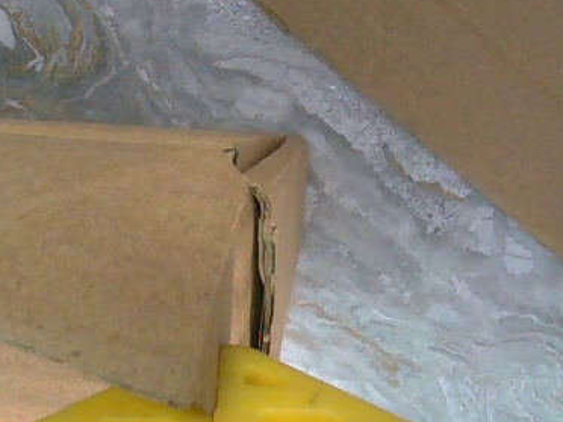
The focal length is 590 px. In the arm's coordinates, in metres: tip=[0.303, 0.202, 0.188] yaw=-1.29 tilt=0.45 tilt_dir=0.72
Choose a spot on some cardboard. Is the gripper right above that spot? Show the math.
Cardboard: at (518, 29)
Going straight down, the gripper lands at: (290, 225)
Offset right in the image ≈ 0.091 m
Offset up in the image ≈ 0.080 m
Image right, in the arm's axes = (cos(yaw), sin(yaw)) = (cos(-1.29), sin(-1.29)) = (0.277, -0.961)
Image up, in the arm's axes = (-sin(yaw), cos(yaw)) = (0.961, 0.277)
Move = offset right × image right + offset up × image up = 0.091 × (0.277, -0.961) + 0.080 × (0.961, 0.277) = (0.102, -0.065) m
Target = tip + move = (0.303, 0.202) + (0.102, -0.065) = (0.405, 0.137) m
Distance to move = √(0.102² + (-0.065)²) = 0.121 m
Lined up (within 0.02 m)? 0.121 ≥ 0.02, so no
